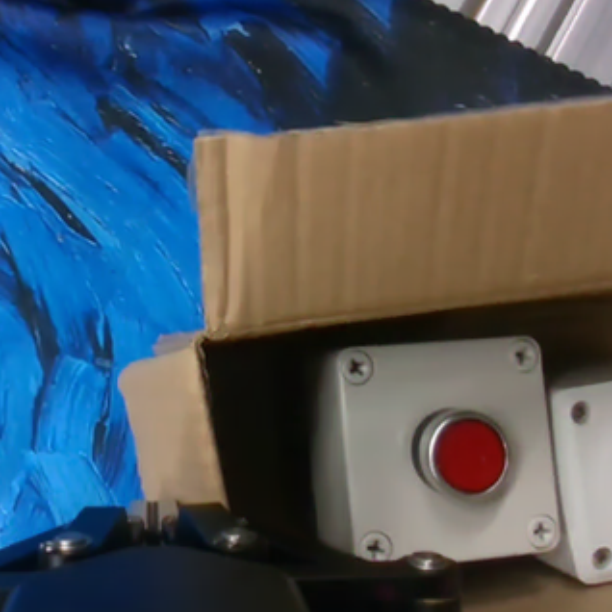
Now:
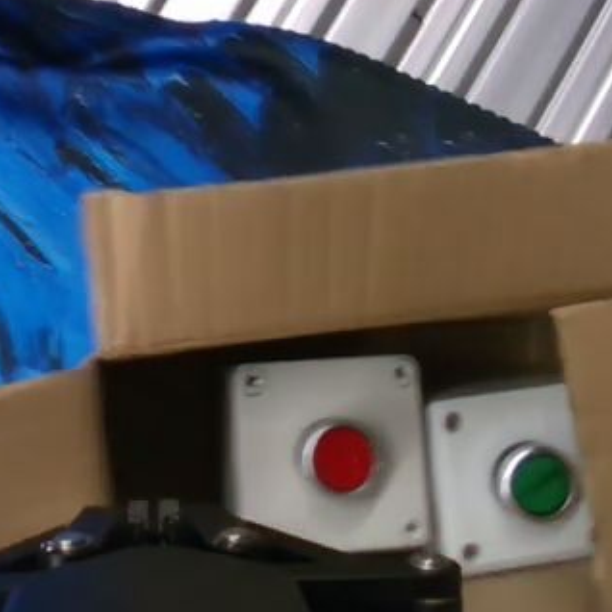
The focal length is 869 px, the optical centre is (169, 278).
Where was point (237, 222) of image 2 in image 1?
[383, 172]
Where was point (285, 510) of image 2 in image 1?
[399, 515]
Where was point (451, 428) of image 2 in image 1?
[578, 419]
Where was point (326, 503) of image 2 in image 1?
[448, 505]
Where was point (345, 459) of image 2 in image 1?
[472, 455]
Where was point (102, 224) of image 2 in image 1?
[219, 173]
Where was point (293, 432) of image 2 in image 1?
[407, 425]
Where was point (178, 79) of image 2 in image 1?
[238, 29]
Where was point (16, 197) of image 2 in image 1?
[54, 162]
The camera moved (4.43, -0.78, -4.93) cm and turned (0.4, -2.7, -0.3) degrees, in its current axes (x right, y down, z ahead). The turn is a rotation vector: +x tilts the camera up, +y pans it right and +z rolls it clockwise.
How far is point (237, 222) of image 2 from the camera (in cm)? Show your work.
Same point in image 1: (383, 172)
Lens distortion: small
Without the rotation = (383, 172) rotated by (-0.4, 2.7, 0.3) degrees = (427, 178)
Disparity in x = 427 - 237 = 190 px
Pixels from centre = 427 - 169 = 258 px
Depth = (focal length · move right - pixels from centre · move ahead) / disparity = (869 · 4.43 - 258 · (-4.93)) / 190 = (3849.67 - (-1271.94)) / 190 = 5121.61 / 190 = 27.0 cm
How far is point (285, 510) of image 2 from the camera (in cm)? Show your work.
Same point in image 1: (399, 515)
Lens distortion: small
Without the rotation = (399, 515) rotated by (-0.4, 2.7, 0.3) degrees = (443, 526)
Disparity in x = 443 - 285 = 158 px
Pixels from centre = 443 - 169 = 274 px
Depth = (focal length · move right - pixels from centre · move ahead) / disparity = (869 · 4.43 - 274 · (-4.93)) / 158 = (3849.67 - (-1350.82)) / 158 = 5200.49 / 158 = 32.9 cm
